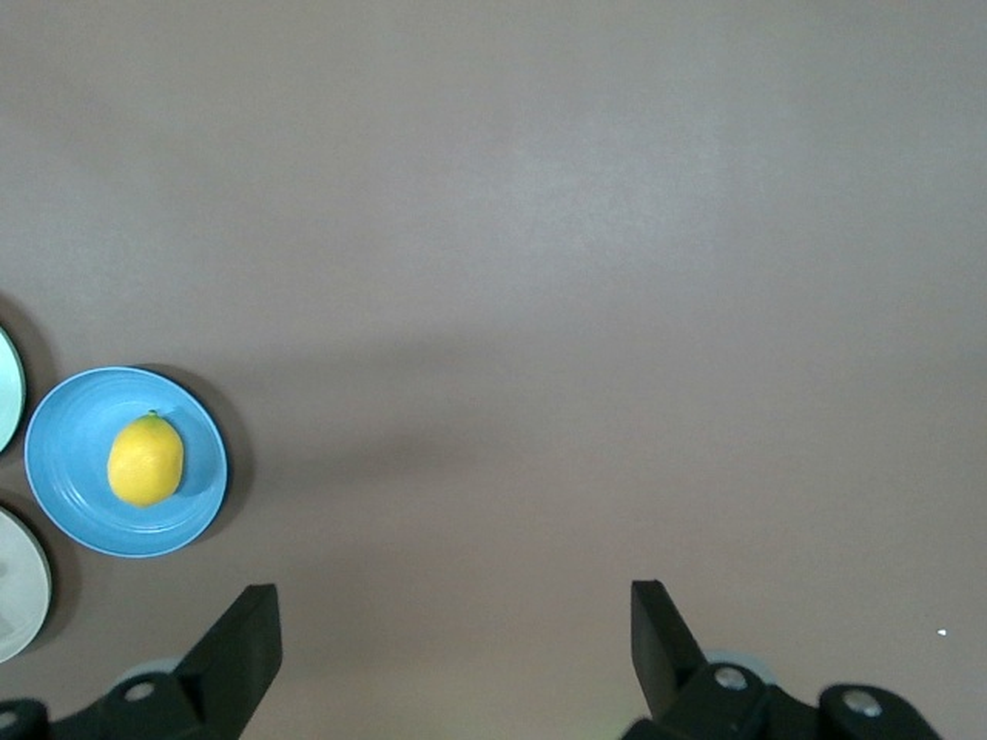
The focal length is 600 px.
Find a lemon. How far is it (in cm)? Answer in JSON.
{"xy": [145, 461], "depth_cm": 54.8}
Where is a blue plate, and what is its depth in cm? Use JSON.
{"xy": [62, 449], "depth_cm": 58.6}
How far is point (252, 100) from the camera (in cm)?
55.4
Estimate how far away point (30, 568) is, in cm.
60.8
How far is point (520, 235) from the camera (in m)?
0.577
